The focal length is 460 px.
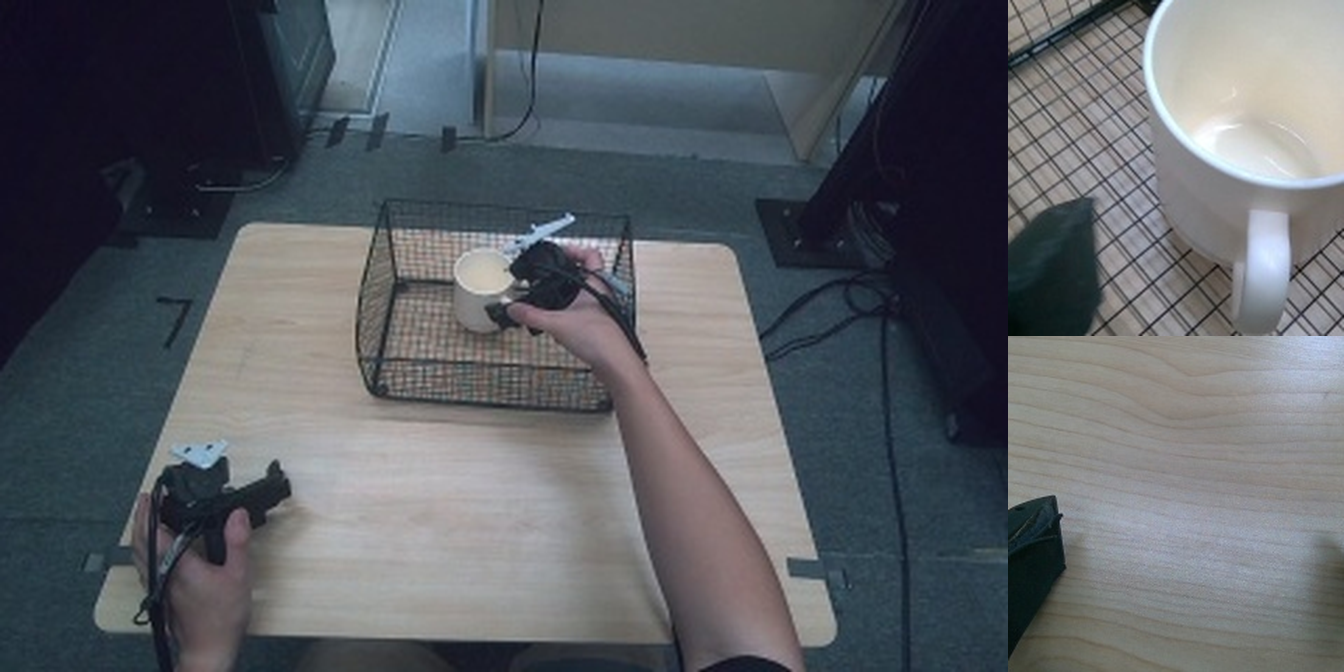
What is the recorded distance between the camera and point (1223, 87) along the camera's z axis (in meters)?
0.192

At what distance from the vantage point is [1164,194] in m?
0.165

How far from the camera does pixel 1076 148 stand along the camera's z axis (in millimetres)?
229

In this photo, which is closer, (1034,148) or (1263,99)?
(1263,99)

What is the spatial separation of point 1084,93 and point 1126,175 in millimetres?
53

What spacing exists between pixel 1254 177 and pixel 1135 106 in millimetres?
137

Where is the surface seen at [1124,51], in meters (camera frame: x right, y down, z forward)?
(-0.027, -0.063, 0.255)

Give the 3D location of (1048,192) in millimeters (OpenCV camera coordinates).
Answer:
(-59, 12, 219)

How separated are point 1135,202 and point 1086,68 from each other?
0.083 m

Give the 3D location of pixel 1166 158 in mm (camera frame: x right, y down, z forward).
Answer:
(-2, -3, 136)

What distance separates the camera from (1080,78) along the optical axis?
248 millimetres

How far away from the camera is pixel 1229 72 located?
0.188 m

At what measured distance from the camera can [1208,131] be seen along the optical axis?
0.200 metres

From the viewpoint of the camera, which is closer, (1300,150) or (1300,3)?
(1300,3)

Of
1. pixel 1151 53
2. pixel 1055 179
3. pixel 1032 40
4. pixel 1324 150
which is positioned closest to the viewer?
pixel 1151 53

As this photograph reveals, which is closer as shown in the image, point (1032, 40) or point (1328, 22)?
point (1328, 22)

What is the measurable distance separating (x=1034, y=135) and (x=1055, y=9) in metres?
0.083

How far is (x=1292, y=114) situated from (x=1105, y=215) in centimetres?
9.5

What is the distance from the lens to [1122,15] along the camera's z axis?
26.7cm

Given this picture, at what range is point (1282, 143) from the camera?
199mm

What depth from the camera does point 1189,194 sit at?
0.457ft

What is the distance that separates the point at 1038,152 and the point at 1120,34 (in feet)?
0.267

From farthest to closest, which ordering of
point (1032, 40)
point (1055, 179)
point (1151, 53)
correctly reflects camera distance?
point (1032, 40), point (1055, 179), point (1151, 53)
